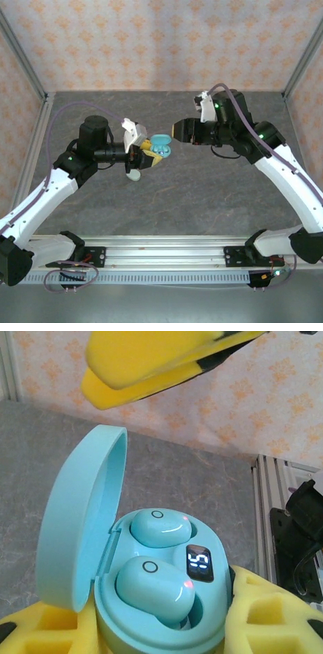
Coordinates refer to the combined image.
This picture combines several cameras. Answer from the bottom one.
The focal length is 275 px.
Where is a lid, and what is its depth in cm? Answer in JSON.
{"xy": [80, 528], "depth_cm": 5.1}
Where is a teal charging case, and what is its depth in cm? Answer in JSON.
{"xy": [146, 626], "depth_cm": 6.4}
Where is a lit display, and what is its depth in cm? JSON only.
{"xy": [199, 563], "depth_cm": 8.5}
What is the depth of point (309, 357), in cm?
58.6
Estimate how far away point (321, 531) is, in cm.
40.7
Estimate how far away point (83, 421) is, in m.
0.738
